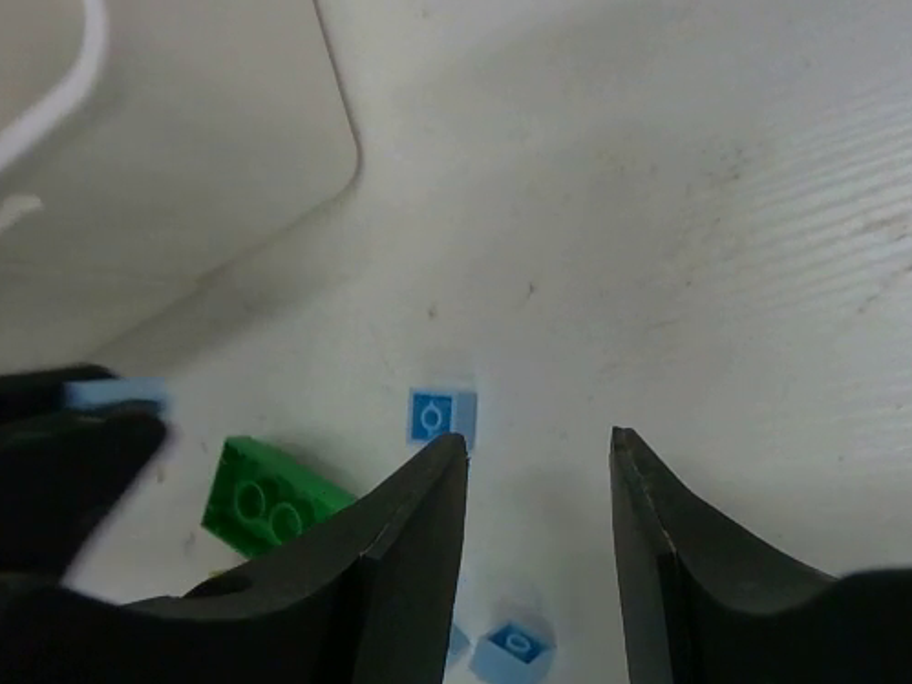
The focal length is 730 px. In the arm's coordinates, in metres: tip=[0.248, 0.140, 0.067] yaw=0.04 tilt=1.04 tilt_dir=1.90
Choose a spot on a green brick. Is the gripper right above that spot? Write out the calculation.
Green brick: at (269, 498)
Where the gripper would land: (618, 440)
Error right in the picture ≈ -0.111 m
Error up in the picture ≈ -0.019 m
Picture right, in the arm's axes = (cos(yaw), sin(yaw)) = (cos(0.04), sin(0.04)) = (0.999, 0.040)
Picture up, in the arm's axes = (-sin(yaw), cos(yaw)) = (-0.040, 0.999)
Move = error right × picture right + error up × picture up = -0.111 × (0.999, 0.040) + (-0.019) × (-0.040, 0.999) = (-0.110, -0.023) m
Goal = tip + move = (0.248, 0.140) + (-0.110, -0.023) = (0.138, 0.117) m
Distance to move = √((-0.110)² + (-0.023)²) = 0.112 m
Lined up (within 0.02 m)? 0.112 ≥ 0.02, so no
